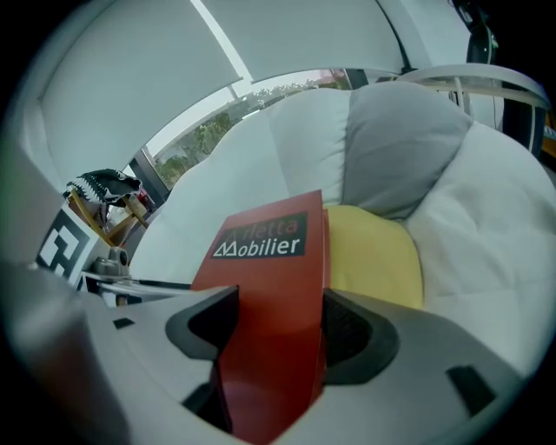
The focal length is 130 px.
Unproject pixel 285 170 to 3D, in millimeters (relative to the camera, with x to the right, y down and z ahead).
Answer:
(12, -133, 316)

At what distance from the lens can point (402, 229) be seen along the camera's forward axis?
0.148 meters

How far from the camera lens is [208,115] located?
1.966 feet

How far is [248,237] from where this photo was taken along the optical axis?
126mm

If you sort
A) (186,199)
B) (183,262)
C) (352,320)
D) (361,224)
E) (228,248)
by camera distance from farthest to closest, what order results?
(186,199) → (183,262) → (361,224) → (228,248) → (352,320)

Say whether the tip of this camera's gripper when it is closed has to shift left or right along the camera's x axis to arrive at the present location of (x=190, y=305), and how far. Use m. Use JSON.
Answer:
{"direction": "left", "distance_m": 0.038}

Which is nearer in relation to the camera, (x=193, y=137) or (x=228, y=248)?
(x=228, y=248)

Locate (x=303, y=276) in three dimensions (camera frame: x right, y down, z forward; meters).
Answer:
(0.016, 0.038, 0.088)

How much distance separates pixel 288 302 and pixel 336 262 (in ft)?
0.319

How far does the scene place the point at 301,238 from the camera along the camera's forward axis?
10.6 centimetres

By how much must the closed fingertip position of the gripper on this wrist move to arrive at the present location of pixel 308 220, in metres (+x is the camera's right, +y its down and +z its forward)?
(0.031, -0.056, 0.005)

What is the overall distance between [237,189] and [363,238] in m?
0.323

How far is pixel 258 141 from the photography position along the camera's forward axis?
33.2 cm

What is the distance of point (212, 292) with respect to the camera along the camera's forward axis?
7.2cm

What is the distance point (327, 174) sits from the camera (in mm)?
262

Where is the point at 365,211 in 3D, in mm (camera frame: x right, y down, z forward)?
(147, -20, 204)

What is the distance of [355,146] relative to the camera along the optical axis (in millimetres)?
203

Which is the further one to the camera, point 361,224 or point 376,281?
point 361,224

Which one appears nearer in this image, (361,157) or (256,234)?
(256,234)

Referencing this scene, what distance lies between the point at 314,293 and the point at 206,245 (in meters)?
0.328

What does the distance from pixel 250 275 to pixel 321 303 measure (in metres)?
0.059

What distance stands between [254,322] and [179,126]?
1028 millimetres

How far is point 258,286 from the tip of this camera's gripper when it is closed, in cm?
1.6

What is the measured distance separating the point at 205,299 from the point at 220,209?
329 mm

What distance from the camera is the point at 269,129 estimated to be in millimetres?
323

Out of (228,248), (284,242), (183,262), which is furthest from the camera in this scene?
(183,262)

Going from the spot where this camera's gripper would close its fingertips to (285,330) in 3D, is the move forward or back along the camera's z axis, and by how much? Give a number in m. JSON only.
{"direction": "back", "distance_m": 0.038}
